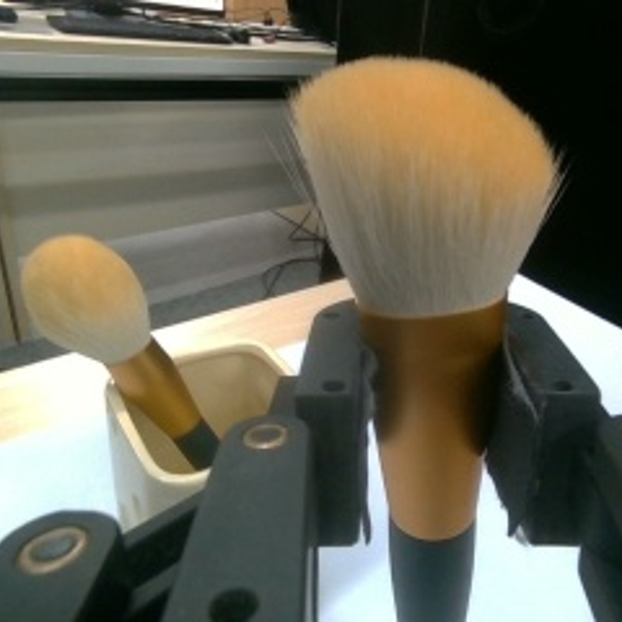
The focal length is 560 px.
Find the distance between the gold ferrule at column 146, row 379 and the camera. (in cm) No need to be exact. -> 24
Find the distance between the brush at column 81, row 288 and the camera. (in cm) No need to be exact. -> 21
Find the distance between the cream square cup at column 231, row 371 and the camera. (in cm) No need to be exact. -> 29
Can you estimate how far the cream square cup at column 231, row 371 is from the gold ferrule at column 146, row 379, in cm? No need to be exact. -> 6
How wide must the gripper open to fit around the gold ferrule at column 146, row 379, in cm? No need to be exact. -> 2
